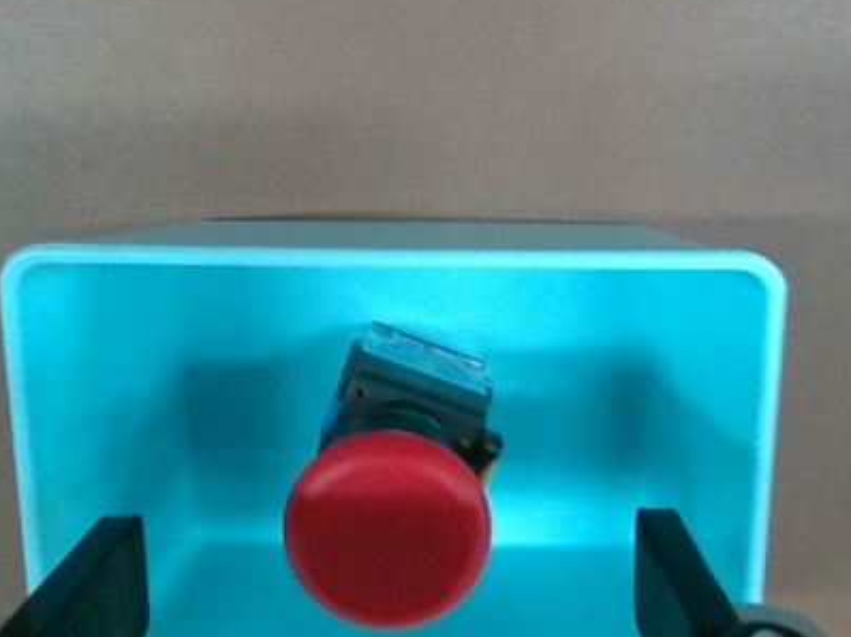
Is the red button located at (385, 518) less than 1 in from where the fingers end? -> Yes
